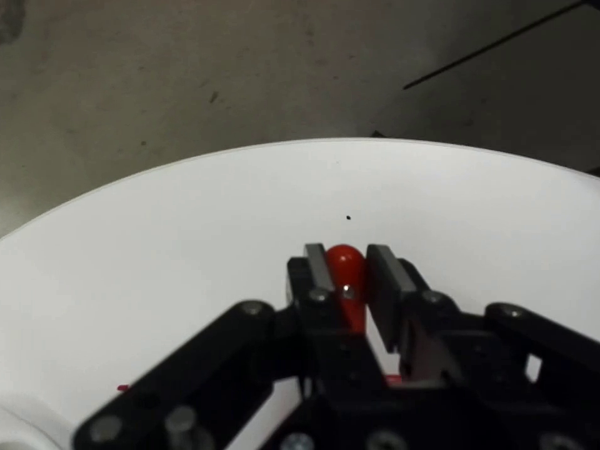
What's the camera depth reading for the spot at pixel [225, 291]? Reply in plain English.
30.4 centimetres.
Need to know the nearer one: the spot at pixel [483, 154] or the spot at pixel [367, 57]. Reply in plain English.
It looks like the spot at pixel [483, 154] is nearer.
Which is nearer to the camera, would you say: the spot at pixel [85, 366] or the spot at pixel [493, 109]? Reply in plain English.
Closer: the spot at pixel [85, 366]
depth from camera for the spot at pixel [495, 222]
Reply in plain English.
Looks like 30.5 centimetres.
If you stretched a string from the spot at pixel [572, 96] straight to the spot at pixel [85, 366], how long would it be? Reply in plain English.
Roughly 113.4 centimetres in a straight line.
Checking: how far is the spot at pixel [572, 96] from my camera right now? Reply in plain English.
About 106.9 centimetres from the camera.
